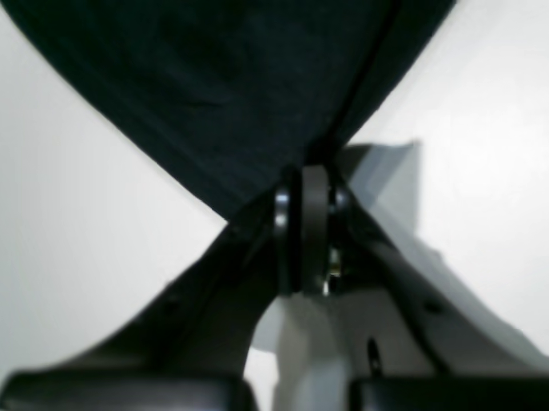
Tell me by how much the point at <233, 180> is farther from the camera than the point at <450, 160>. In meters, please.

0.035

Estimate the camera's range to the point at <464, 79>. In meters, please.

0.112

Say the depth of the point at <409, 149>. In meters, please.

0.122

